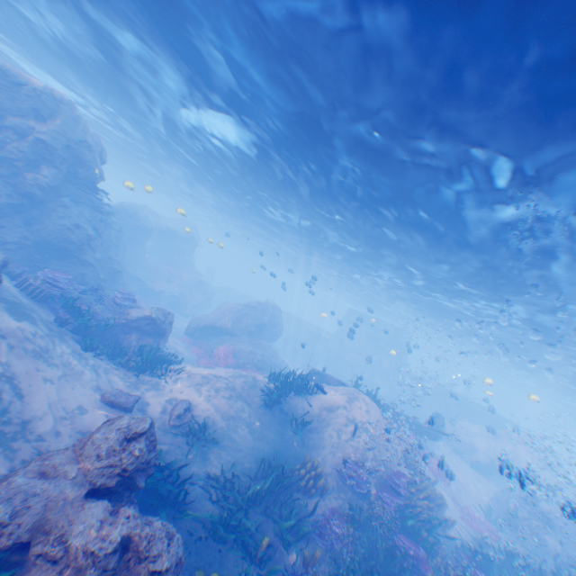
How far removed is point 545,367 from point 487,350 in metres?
6.00

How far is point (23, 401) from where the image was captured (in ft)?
23.1

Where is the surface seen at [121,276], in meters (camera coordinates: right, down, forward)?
(-11.86, -0.80, 20.56)

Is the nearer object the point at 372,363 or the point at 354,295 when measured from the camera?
the point at 372,363

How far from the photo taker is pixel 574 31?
5340 mm

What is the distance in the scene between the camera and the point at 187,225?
35.4 meters

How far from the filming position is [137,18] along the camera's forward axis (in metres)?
10.7

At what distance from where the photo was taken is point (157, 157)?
26.0m

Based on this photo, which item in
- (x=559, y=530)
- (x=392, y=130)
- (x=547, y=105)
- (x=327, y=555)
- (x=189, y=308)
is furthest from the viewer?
(x=189, y=308)

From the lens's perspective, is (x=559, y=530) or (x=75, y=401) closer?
(x=75, y=401)

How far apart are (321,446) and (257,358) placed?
915 centimetres

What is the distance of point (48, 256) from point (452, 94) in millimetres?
18527

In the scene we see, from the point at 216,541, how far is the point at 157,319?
33.7 ft

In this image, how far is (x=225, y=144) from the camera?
16875 millimetres

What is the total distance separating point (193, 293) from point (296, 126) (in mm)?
24905

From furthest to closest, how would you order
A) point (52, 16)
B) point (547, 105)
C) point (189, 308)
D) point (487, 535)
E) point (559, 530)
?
point (189, 308) → point (559, 530) → point (487, 535) → point (52, 16) → point (547, 105)

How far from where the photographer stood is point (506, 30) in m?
5.81

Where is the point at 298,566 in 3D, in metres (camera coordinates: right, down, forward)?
(0.27, 7.17, 7.42)

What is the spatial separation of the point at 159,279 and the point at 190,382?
21.0m

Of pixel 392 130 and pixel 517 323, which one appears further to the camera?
pixel 517 323

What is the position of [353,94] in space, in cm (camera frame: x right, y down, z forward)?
(206, -612, 909)

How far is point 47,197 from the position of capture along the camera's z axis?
1455 centimetres

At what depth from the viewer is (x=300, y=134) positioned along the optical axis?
12.4 m
